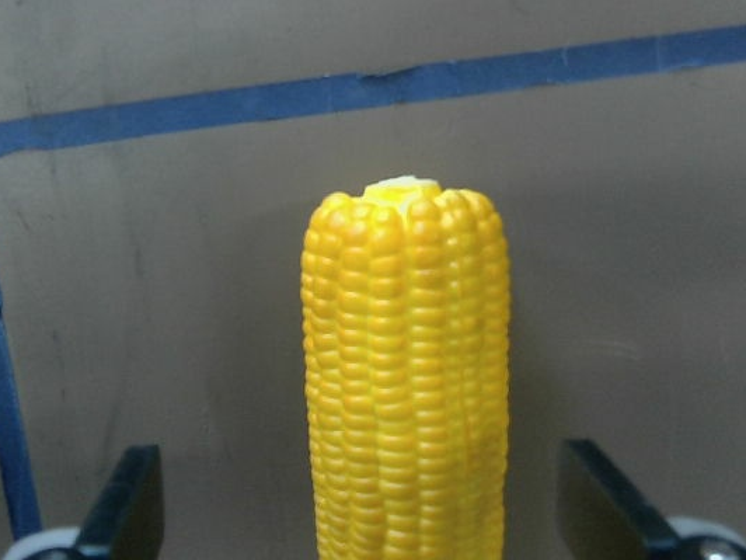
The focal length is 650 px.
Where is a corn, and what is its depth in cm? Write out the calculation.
Location: (404, 278)
Opposite edges: (306, 368), (506, 368)
Size in the image = 506 - 306 = 200 px
Real size ≈ 4.9 cm
Distance = focal length × real size / size in the image = 650 × 4.9 / 200 = 15.9 cm
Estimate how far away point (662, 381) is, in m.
0.189
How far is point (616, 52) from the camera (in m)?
0.178
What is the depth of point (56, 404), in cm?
20.0
